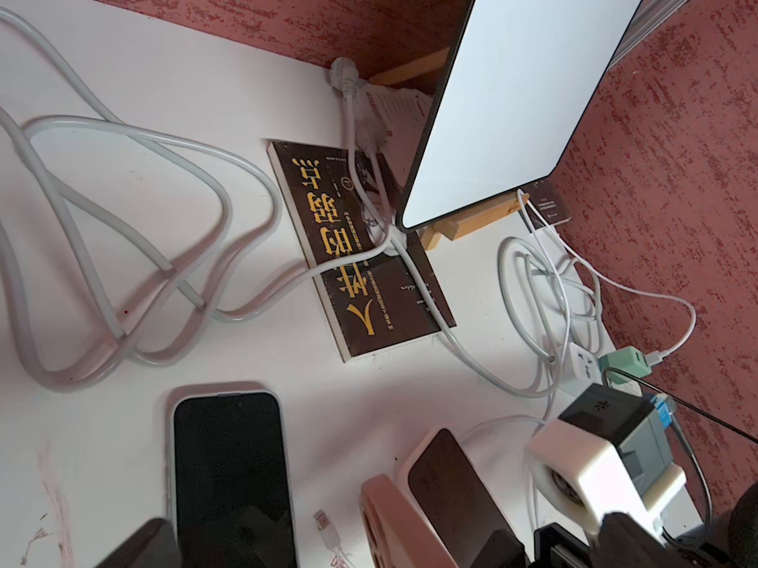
The dark phone @ (235,523) appears at a camera distance of 26 centimeters.
Distance from the fingertips to the book @ (389,309): 32 centimeters.
Horizontally, the dark phone @ (235,523) is offset from the gripper to the left.
